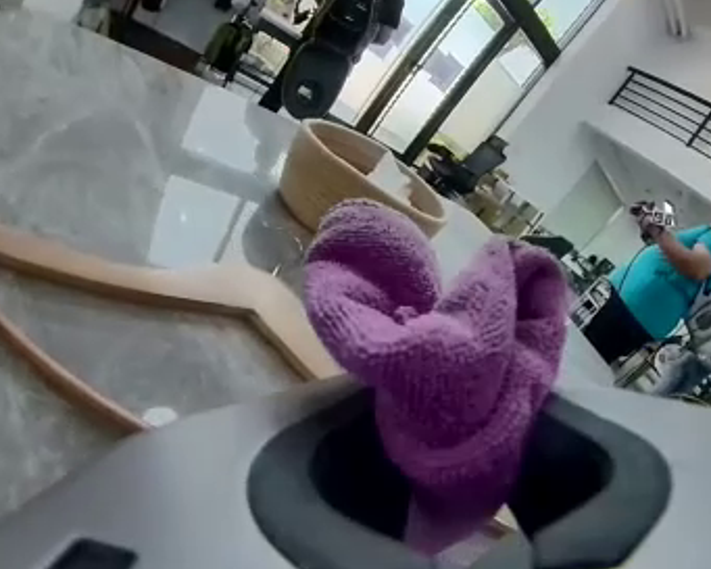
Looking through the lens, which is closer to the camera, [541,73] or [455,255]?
[455,255]

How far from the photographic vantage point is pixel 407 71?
3034 mm

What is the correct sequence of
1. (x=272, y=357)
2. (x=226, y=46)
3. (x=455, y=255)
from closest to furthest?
(x=272, y=357) < (x=455, y=255) < (x=226, y=46)

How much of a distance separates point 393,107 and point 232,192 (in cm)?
365.2

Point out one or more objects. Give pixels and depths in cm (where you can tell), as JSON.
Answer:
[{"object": "wooden bars", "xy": [99, 282]}, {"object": "purple cloth", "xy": [434, 353]}, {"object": "round tan bowl", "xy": [340, 171], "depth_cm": 31.4}]

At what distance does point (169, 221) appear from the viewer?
0.858 feet

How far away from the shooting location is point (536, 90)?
10.885 feet

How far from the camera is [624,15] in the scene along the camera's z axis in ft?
7.696

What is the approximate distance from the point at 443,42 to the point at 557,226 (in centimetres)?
413.4

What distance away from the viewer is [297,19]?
201.7 centimetres

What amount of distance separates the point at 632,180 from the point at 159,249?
6759 millimetres

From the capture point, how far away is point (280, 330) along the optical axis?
0.247 metres

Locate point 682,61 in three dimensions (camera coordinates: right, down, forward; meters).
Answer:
(4.874, -3.248, 2.291)

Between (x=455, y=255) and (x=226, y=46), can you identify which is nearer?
(x=455, y=255)

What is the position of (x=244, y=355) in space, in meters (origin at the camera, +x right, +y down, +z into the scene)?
(-0.076, 0.049, 0.226)

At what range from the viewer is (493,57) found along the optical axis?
2993 millimetres

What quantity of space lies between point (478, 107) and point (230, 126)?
4.222 metres

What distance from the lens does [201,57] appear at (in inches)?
88.75
